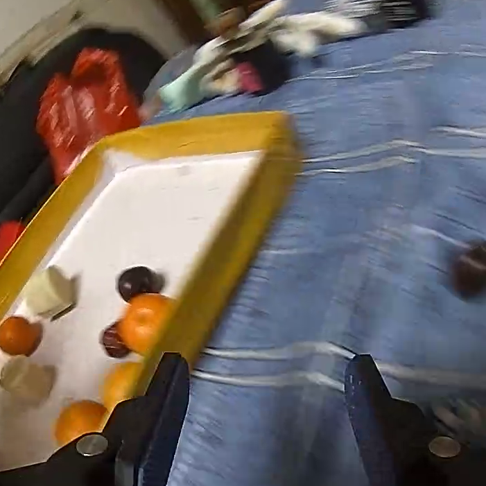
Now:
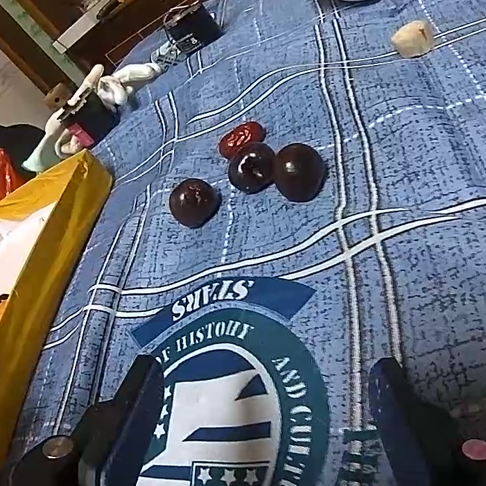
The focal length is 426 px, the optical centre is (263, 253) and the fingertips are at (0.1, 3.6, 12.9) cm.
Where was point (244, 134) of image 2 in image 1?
out of view
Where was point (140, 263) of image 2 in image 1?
[385, 324]
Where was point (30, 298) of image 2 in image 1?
[195, 309]
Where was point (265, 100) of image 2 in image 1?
out of view
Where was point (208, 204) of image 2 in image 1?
out of view
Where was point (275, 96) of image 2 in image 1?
out of view
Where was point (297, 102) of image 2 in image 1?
out of view
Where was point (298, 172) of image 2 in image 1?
out of view
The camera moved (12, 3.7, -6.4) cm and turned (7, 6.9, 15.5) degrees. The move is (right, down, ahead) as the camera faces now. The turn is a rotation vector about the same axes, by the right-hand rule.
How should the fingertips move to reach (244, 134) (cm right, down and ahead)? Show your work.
In image 1: out of view, so can't triangulate
Depth by eye ~ 26.7 cm
Right of the camera = (x - centre x) * depth / focal length = (244 - 263) * 26.7 / 426 = -1.2 cm
Down from the camera = (y - centre y) * depth / focal length = (134 - 253) * 26.7 / 426 = -7.5 cm
From the fingertips = (right, down, depth) - fingertips = (-1.2, -7.5, 26.7) - (0.1, 3.6, 12.9) = (-1.3, -11.1, 13.8) cm
If I closed now, would that point be between the fingertips? no
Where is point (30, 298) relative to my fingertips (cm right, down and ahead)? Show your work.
In image 1: (195, 309)
Lens distortion: too large to triangulate
Depth by eye ~ 27.7 cm
Right of the camera ~ -17.0 cm
Down from the camera ~ 3.3 cm
From the fingertips = (right, down, depth) - fingertips = (-17.0, 3.3, 27.7) - (0.1, 3.6, 12.9) = (-17.1, -0.3, 14.8) cm
If I closed now, would that point be between the fingertips? no
